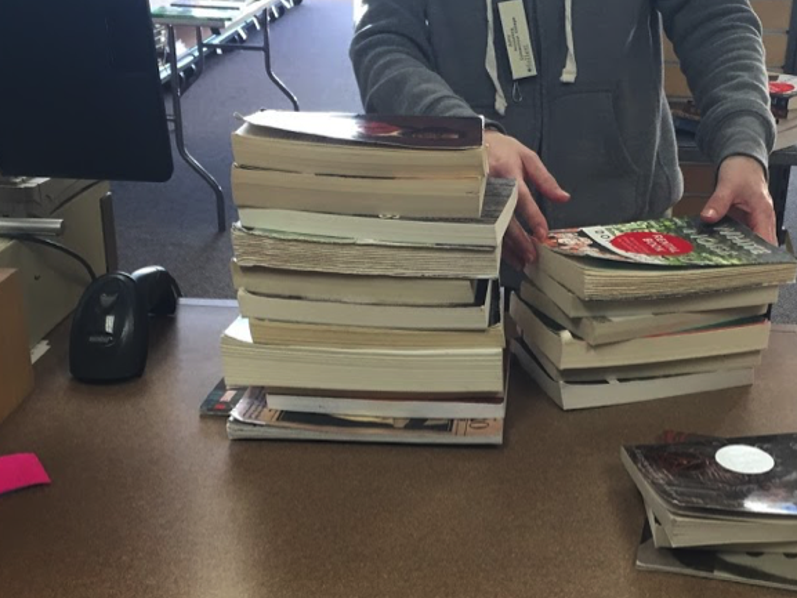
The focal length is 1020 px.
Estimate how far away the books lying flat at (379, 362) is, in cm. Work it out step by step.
Endpoints: (220, 351), (503, 369)
True size ≈ 24.8 cm
Size in pixels = √((503 - 220)² + (369 - 351)²) = 284 px
Distance from the camera = focal length · true size / size in pixels = 1020 · 24.8 / 284 = 89.1 cm
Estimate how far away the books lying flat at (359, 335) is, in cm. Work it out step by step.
Endpoints: (248, 328), (504, 338)
True size ≈ 22.2 cm
Size in pixels = √((504 - 248)² + (338 - 328)²) = 256 px
Distance from the camera = focal length · true size / size in pixels = 1020 · 22.2 / 256 = 88.5 cm
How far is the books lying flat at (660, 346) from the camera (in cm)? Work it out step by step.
Endpoints: (512, 318), (769, 342)
True size ≈ 24.7 cm
Size in pixels = √((769 - 512)² + (342 - 318)²) = 258 px
Distance from the camera = focal length · true size / size in pixels = 1020 · 24.7 / 258 = 97.7 cm
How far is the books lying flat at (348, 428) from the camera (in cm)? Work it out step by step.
Endpoints: (227, 414), (503, 421)
True size ≈ 24.8 cm
Size in pixels = √((503 - 227)² + (421 - 414)²) = 276 px
Distance from the camera = focal length · true size / size in pixels = 1020 · 24.8 / 276 = 91.7 cm
